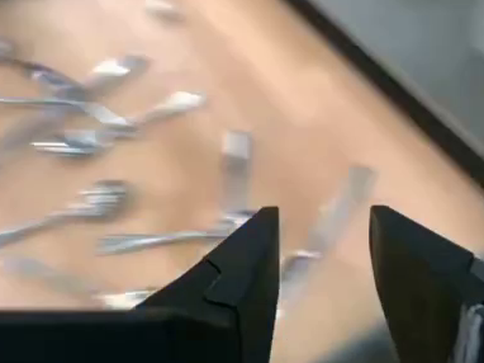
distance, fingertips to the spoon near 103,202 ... 39 cm
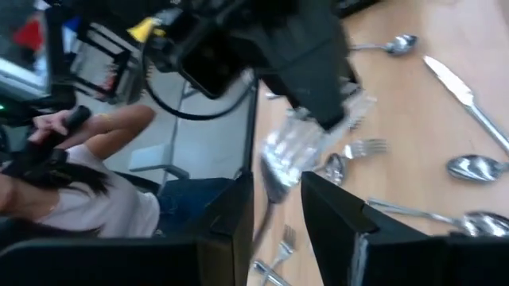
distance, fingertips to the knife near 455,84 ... 43 cm
